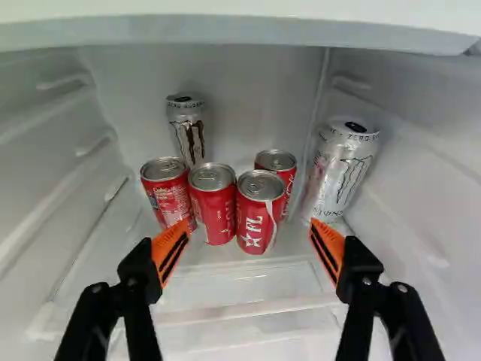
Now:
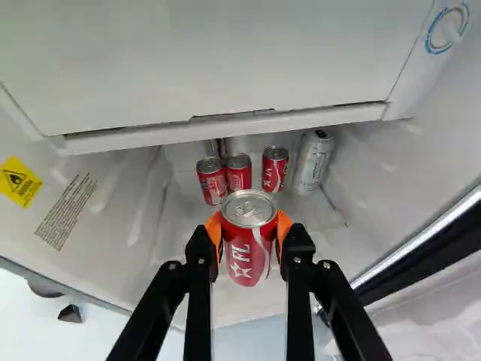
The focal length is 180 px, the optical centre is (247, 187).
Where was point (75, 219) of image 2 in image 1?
out of view
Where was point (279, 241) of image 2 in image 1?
on the gripper
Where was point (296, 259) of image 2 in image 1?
on the gripper
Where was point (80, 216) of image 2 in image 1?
out of view
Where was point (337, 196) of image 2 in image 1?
[377, 236]
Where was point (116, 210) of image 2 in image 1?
out of view
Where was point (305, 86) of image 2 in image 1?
out of view
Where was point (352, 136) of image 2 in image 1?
[415, 131]
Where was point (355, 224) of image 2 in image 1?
hidden
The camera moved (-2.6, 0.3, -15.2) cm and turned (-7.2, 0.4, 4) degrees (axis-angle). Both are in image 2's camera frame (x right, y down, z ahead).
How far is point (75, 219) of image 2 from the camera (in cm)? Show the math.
Same point in image 1: out of view, so can't triangulate
Depth by eye: about 18.4 cm
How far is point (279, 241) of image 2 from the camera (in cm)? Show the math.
Same point in image 1: it moves with the camera, so can't triangulate
Depth by eye: about 15.0 cm
